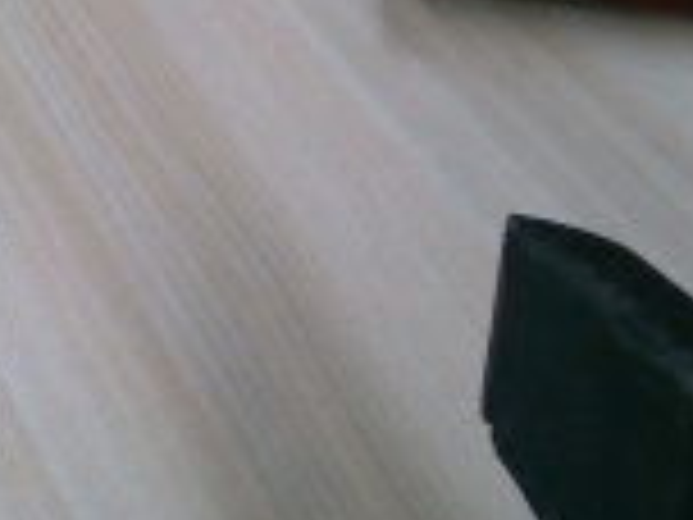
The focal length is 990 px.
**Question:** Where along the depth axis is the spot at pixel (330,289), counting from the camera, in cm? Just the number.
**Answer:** 17.4

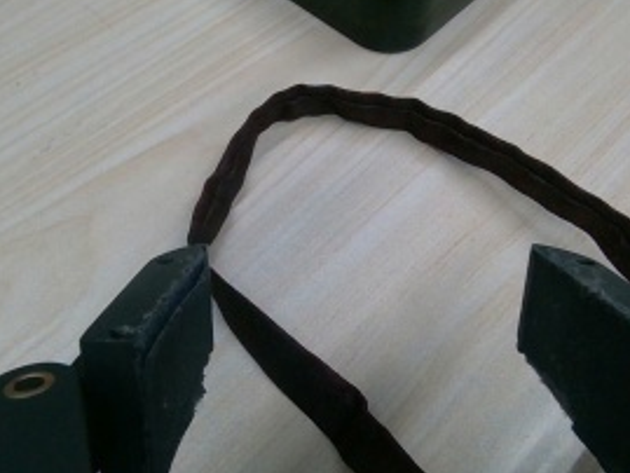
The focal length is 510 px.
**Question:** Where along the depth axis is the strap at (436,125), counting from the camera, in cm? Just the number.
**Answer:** 17.5

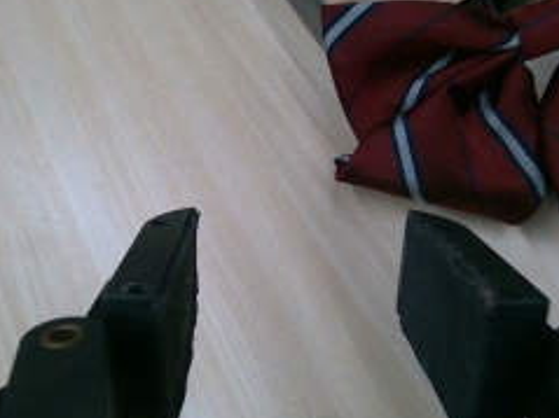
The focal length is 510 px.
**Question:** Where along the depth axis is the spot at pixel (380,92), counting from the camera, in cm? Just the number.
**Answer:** 18.0

